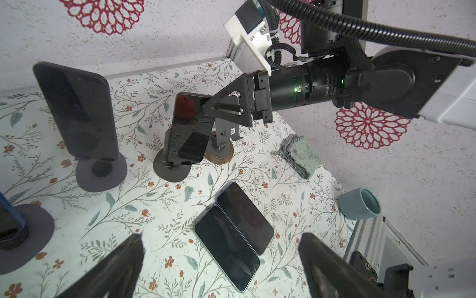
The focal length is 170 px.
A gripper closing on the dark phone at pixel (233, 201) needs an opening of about 6 cm.
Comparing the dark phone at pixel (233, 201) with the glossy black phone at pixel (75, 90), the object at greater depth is the dark phone.
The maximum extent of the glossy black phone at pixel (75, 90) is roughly 14 cm.
